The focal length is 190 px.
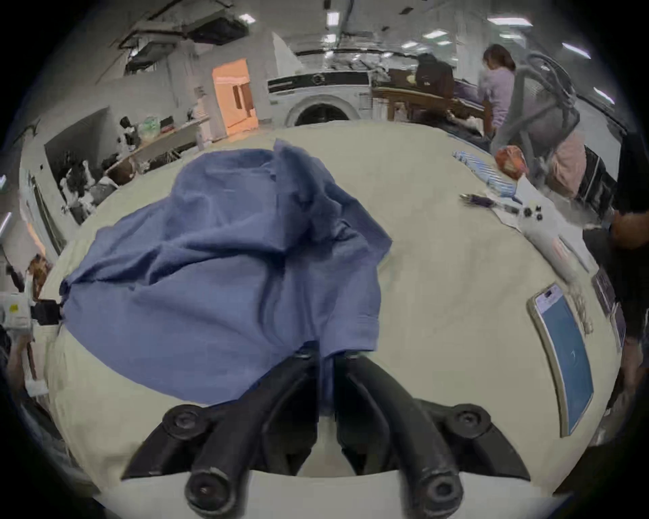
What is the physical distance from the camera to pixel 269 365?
96mm

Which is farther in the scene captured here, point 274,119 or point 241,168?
point 274,119

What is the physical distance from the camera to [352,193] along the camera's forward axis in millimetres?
226

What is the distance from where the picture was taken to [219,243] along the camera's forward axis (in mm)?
145

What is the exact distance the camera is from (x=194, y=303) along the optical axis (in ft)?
0.38

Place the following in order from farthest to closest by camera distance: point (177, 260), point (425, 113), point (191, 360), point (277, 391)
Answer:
point (425, 113) > point (177, 260) > point (191, 360) > point (277, 391)

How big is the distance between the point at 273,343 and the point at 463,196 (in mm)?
278

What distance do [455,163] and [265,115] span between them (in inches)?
239.59

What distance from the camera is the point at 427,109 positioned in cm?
104.8

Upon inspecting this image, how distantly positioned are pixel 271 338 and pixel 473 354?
5.24 inches

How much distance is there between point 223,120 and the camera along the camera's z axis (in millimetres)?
4302

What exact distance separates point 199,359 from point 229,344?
2.5 centimetres

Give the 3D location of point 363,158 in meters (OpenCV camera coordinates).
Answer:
(0.071, -0.183, 0.313)

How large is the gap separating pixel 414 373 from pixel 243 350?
4.06 inches

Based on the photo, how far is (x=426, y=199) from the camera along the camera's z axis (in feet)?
0.69

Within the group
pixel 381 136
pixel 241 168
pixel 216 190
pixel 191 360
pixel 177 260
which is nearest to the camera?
pixel 191 360

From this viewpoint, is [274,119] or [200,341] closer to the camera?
[200,341]

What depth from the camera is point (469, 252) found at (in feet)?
0.49

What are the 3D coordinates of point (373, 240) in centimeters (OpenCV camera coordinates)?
(4.0, -1.6, 15.4)

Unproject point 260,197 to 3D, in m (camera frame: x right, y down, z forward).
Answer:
(-0.070, -0.068, 0.196)

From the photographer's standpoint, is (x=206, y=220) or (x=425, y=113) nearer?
(x=206, y=220)

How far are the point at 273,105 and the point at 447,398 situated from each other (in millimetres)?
1283

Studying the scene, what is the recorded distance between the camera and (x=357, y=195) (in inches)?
8.74
